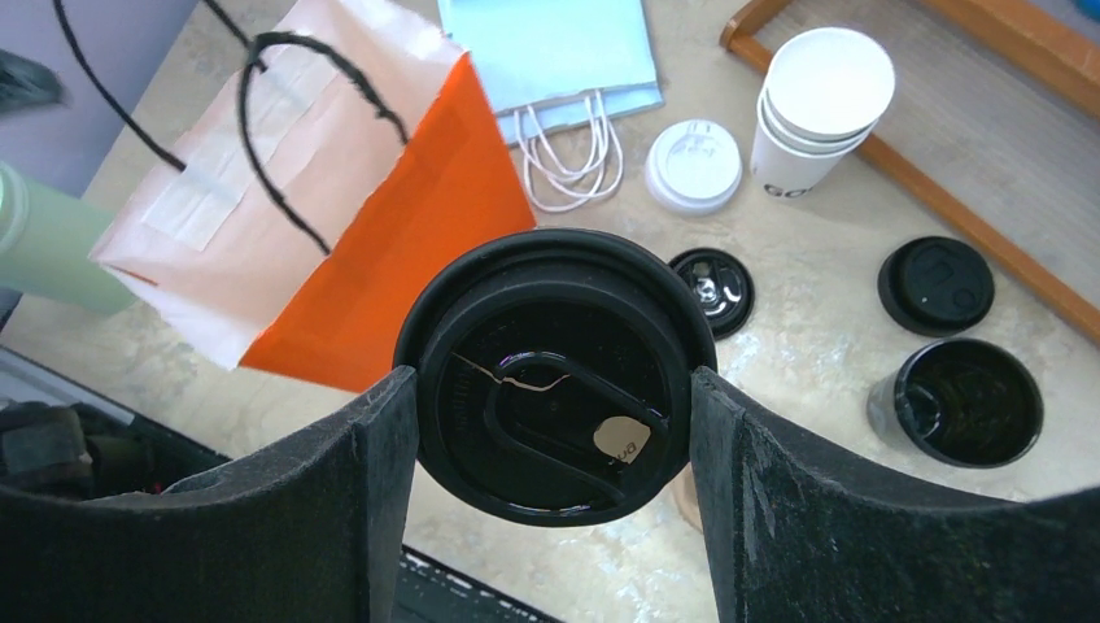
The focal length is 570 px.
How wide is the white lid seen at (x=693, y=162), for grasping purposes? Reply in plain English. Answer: 8.8 centimetres or so.
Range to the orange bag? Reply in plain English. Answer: That's 29.0 centimetres.
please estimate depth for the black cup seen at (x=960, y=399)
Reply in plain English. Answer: Its depth is about 40.3 centimetres.
